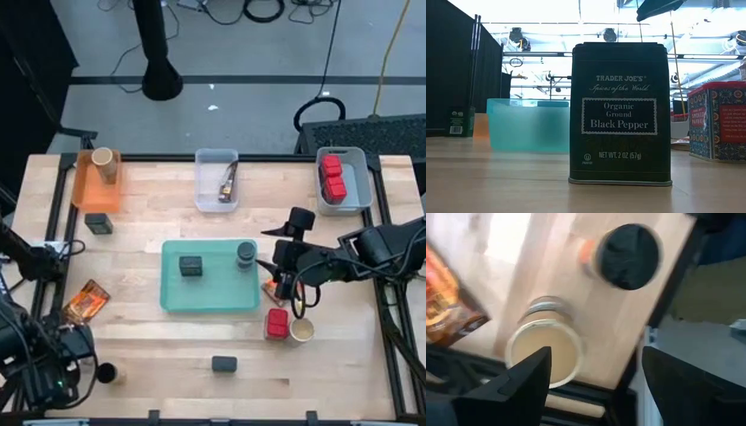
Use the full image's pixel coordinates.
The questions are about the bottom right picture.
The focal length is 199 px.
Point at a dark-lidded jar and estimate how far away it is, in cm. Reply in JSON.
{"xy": [628, 255], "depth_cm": 13.3}
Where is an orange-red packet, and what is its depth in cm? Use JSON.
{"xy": [432, 287], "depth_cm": 21.8}
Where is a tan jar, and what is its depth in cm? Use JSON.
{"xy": [562, 348], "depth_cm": 15.0}
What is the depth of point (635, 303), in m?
0.26
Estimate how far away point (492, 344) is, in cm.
25.8
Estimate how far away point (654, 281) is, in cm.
25.5
